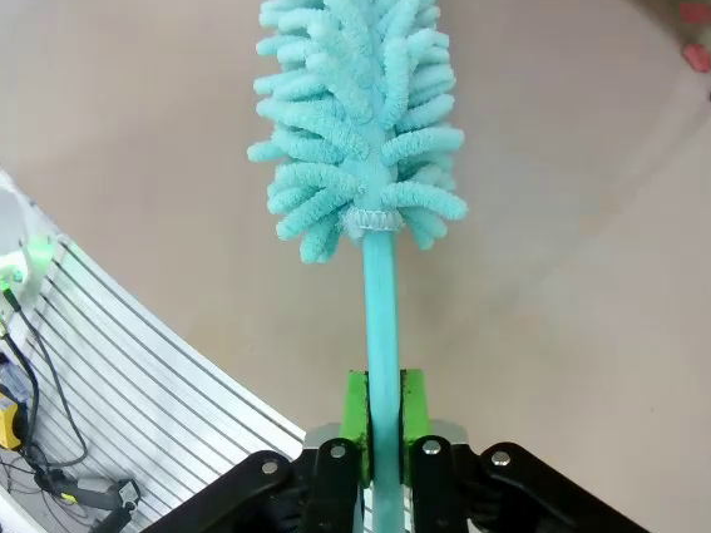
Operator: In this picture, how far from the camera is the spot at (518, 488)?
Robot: 3.4in
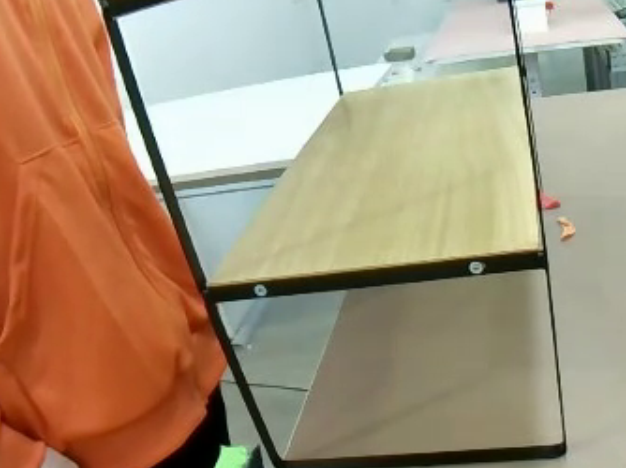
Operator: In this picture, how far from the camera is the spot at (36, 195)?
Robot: 21.5in
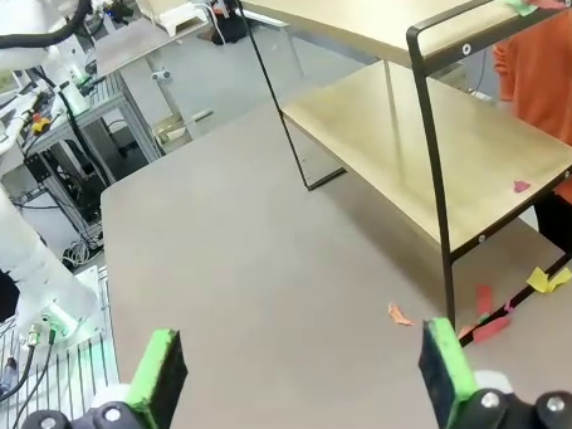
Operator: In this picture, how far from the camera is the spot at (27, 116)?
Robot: 91.6in
